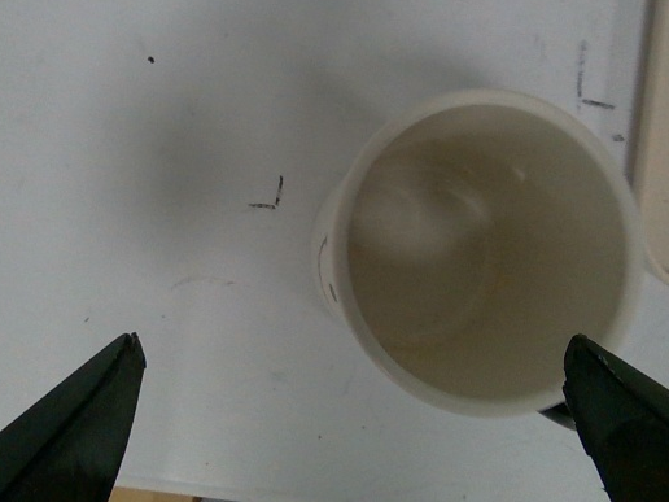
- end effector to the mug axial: 5 inches
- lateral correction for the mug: Right
